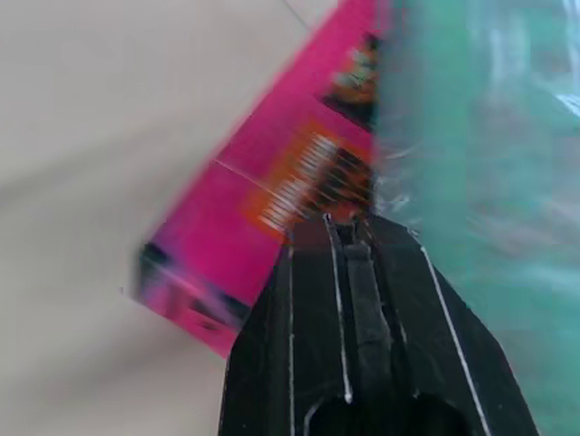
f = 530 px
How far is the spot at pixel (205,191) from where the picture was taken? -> 11 cm
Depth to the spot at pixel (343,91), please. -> 12 cm
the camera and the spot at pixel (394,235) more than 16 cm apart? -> no
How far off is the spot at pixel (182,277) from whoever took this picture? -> 10 cm
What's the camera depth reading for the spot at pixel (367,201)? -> 11 cm
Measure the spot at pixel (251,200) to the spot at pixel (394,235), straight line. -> 4 cm
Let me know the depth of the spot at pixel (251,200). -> 11 cm
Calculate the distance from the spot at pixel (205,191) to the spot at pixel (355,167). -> 3 cm
